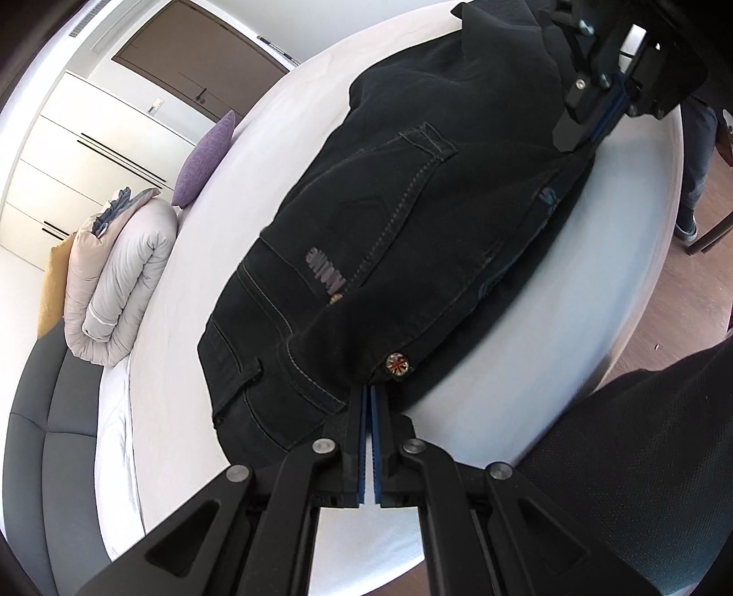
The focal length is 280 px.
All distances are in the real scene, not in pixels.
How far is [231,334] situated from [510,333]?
199 mm

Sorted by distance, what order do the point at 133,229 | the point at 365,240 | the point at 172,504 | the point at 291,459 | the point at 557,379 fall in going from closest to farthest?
1. the point at 291,459
2. the point at 557,379
3. the point at 365,240
4. the point at 172,504
5. the point at 133,229

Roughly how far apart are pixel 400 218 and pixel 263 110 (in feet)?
3.350

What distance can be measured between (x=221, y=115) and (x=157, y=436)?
3.083 metres

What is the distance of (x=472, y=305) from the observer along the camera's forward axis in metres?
0.127

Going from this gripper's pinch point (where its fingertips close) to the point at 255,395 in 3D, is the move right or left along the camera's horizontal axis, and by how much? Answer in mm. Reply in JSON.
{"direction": "left", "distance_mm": 72}

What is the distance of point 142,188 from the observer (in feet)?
5.514

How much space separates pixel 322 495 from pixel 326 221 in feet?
0.555

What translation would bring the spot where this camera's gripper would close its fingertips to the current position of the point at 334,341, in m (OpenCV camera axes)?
(-0.017, -0.023, 0.017)

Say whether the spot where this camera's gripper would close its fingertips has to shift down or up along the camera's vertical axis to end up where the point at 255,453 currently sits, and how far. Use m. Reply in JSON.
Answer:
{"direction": "down", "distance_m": 0.048}

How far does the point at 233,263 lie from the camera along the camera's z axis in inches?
13.97

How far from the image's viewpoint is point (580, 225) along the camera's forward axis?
10.3 cm

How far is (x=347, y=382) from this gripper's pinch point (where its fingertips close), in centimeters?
1.8

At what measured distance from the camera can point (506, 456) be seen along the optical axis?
0.102 metres

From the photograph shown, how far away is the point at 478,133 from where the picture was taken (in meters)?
0.148

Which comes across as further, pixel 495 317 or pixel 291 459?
pixel 495 317

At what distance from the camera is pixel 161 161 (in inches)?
64.82

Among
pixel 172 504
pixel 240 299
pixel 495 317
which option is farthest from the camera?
pixel 172 504

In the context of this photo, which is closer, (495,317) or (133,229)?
(495,317)

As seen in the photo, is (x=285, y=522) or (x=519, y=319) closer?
(x=285, y=522)

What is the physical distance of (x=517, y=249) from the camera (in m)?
0.115

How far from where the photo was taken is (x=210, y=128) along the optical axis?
2.097m

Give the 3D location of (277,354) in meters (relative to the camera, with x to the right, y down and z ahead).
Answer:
(-0.057, 0.023, 0.173)

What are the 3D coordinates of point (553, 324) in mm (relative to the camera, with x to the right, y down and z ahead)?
(80, 3, 105)

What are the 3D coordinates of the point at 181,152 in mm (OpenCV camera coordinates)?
(-1582, -1402, 1714)

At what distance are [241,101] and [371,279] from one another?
3256 mm

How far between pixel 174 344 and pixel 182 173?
0.825m
